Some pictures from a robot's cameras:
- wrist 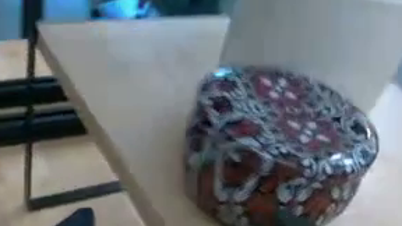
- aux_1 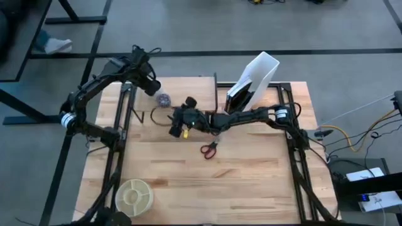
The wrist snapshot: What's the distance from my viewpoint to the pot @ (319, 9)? 17.3 cm, roughly.
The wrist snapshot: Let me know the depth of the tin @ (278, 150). It's roughly 13.5 cm from the lens.
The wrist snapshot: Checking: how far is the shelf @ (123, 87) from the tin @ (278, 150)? About 9.4 cm, straight-line.
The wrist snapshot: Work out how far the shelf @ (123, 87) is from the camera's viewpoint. Roughly 20.6 cm from the viewpoint.
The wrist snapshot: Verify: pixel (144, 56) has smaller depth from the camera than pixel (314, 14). No
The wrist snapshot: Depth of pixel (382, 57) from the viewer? It's 18.7 cm away.
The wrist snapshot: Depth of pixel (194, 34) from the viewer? 26.8 cm or so.
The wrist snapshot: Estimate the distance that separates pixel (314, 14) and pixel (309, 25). Straight line: 0.5 cm.
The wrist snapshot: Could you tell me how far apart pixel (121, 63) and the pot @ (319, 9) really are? My estimate is 9.6 cm.
